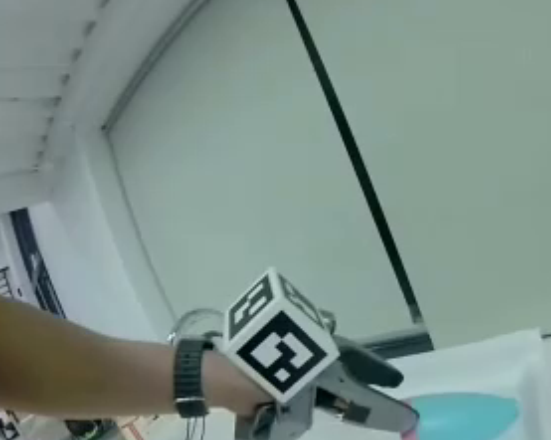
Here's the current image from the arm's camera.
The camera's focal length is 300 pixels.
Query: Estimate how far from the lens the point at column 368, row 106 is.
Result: approx. 116.5 centimeters
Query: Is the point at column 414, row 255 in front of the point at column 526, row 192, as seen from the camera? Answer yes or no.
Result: no
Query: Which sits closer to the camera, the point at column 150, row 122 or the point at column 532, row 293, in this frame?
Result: the point at column 532, row 293
